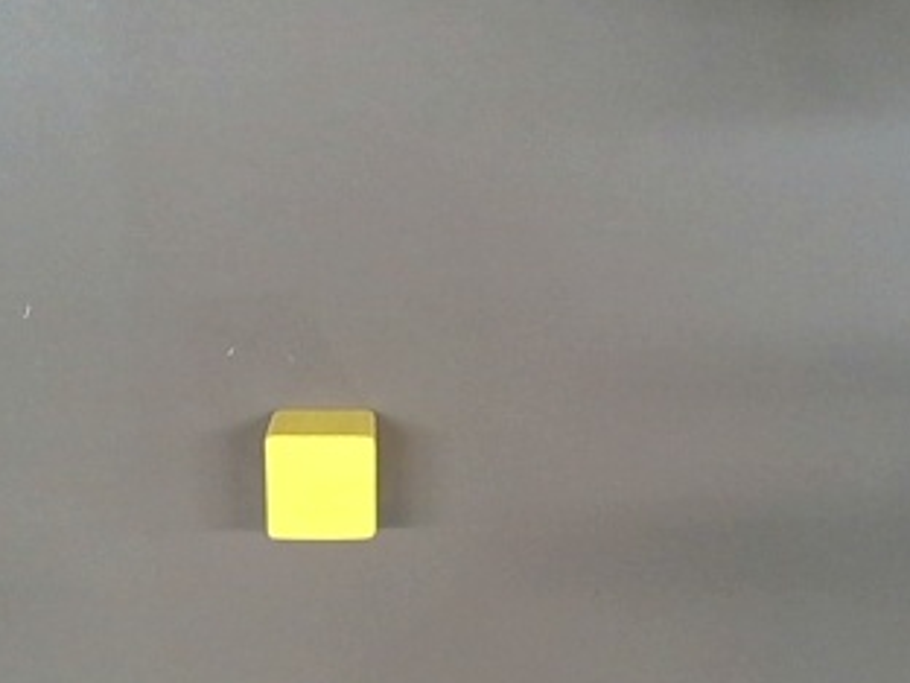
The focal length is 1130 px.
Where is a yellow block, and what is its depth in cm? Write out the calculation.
Position in the image: (319, 448)
Endpoints: (266, 474), (374, 474)
Apparent span = 374 - 266 = 108 px
True span ≈ 4.8 cm
Depth = focal length · true span / apparent span = 1130 · 4.8 / 108 = 50.2 cm
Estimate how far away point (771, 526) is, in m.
0.566
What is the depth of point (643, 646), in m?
0.583
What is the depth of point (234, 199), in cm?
52.7
